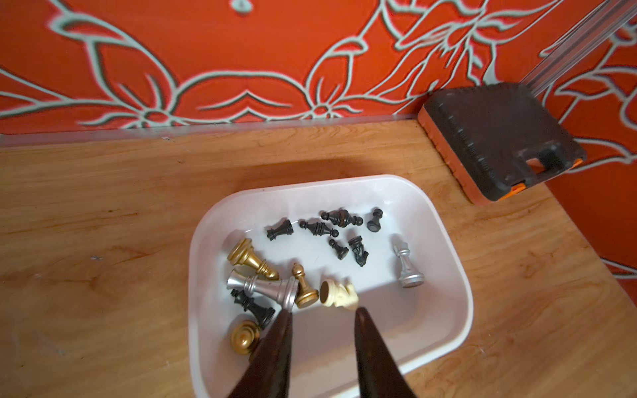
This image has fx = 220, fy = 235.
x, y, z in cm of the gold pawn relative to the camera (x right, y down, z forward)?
(-1.9, 8.8, 22.4)
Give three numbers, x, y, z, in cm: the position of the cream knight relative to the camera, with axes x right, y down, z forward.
(1.8, 9.7, 23.1)
